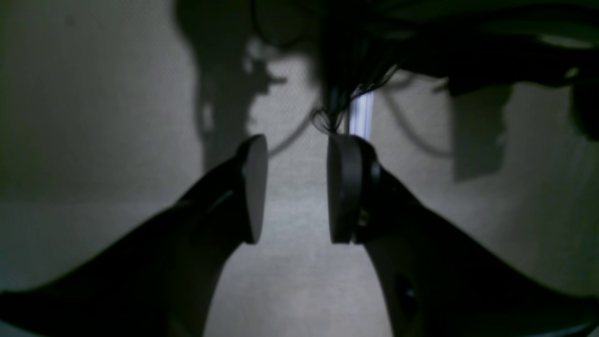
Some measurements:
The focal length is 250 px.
Tell me the distance from the camera to point 172,74. [meters] Approximately 0.179 m
Depth check: which is nearer the camera, point 154,18 or point 15,119? Point 154,18
Estimate the camera's range to point 16,52. [meters] Approximately 0.173 m
the depth at point 113,130? [meters] Approximately 0.195 m
Calculate the distance from point 19,25 to point 15,119. [meters] Approximately 0.070 m
